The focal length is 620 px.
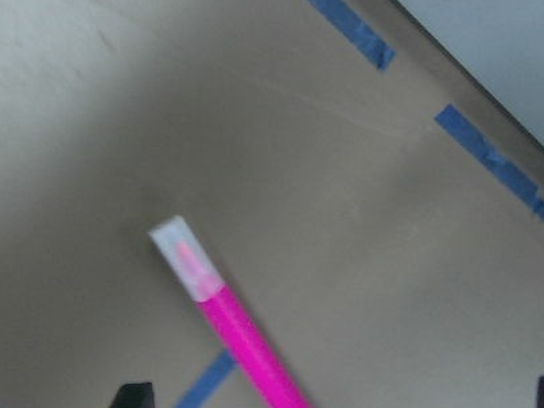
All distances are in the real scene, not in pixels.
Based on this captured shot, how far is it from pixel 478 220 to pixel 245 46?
13.1 cm

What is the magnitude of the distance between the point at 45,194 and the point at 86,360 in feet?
0.259

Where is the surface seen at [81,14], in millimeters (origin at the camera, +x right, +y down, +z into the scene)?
(-78, -78, 255)

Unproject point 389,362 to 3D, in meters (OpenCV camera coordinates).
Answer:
(0.056, 0.076, 0.300)

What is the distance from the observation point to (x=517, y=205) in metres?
0.283

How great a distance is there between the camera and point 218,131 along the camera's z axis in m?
0.269

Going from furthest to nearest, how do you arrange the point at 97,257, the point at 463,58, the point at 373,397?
the point at 373,397, the point at 97,257, the point at 463,58

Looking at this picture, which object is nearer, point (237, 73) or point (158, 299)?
point (237, 73)

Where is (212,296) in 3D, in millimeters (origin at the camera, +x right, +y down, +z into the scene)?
(-26, 40, 275)

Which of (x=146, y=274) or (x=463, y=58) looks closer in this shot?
(x=463, y=58)

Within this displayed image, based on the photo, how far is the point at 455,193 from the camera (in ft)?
0.920

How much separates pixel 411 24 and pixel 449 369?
0.163 m

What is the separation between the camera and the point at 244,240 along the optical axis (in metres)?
0.282

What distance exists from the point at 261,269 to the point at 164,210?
0.051m

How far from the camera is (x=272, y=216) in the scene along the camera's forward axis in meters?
0.280

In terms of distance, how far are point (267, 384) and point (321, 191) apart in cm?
9.0

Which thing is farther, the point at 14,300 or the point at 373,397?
the point at 373,397

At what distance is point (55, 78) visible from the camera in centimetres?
26.0

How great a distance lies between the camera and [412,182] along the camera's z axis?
278mm

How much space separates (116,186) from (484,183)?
164 millimetres

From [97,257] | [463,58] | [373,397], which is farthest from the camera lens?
[373,397]

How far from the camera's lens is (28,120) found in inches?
10.40

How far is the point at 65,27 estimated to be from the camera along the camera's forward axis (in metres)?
0.256
